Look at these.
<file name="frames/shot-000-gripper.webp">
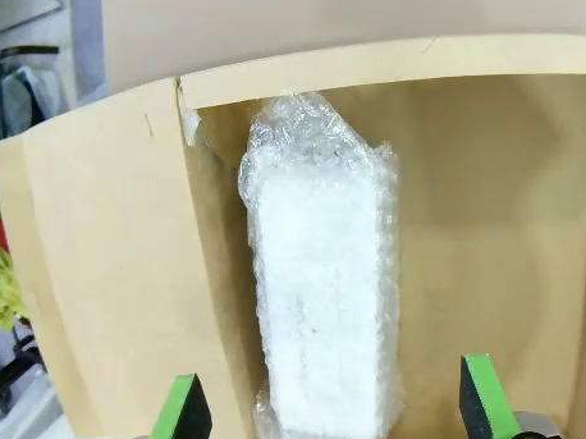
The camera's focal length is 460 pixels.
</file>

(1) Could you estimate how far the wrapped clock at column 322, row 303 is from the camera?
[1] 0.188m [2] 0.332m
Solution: 1
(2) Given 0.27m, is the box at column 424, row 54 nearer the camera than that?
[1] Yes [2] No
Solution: 1
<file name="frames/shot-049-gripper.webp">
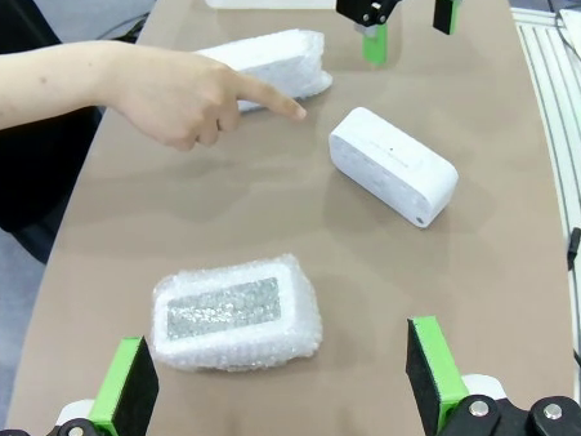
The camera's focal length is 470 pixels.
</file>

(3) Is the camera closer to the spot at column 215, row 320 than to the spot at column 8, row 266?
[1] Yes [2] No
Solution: 1
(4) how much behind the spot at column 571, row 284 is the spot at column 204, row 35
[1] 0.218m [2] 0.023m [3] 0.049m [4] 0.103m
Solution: 4
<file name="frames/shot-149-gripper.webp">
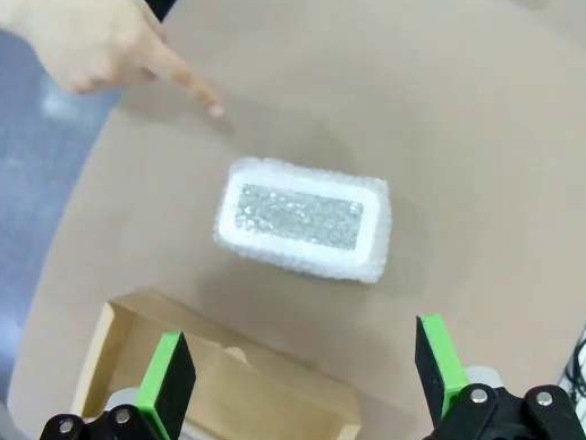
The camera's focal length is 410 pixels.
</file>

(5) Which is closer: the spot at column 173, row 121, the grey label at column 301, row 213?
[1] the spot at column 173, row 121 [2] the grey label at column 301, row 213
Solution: 2
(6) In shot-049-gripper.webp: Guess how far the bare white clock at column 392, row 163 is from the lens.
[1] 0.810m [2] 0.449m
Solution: 2
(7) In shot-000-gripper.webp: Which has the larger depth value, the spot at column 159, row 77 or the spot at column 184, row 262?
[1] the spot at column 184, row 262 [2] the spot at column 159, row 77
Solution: 2
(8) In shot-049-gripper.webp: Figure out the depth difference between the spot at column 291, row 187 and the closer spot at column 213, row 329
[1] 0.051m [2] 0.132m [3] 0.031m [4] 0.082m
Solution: 2
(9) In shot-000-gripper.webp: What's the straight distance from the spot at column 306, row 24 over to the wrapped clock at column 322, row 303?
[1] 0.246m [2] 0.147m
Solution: 2
